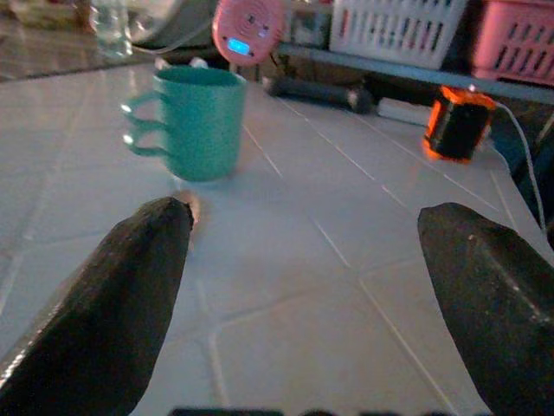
Operator: From the camera, how far is pixel (338, 301)?
Robot: 21.5 cm from the camera.
Operator: How far back from the lens is pixel (265, 22)?
Robot: It's roughly 65.4 cm from the lens.
Operator: How much distance separates the camera from pixel (496, 278)?
Robot: Close to 6.8 cm.
Operator: Verify: pixel (167, 193) has smaller depth from the camera than pixel (248, 29). Write 1 for yes and 0 for no.
Robot: 1
